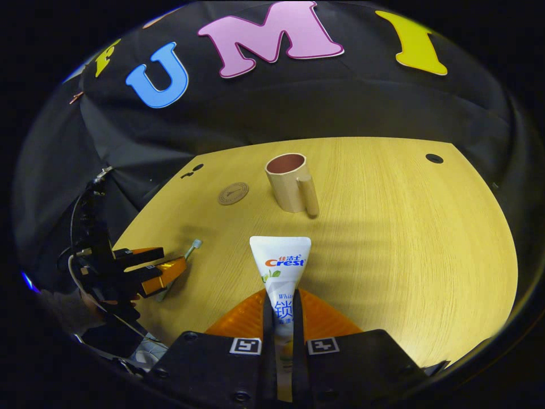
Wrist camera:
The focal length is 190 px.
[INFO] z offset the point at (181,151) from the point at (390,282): 24.1 in.
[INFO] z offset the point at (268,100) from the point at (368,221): 7.9 in.
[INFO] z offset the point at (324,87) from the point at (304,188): 4.6 in.
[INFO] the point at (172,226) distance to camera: 17.9 in.
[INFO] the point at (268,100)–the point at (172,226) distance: 20.1 in.
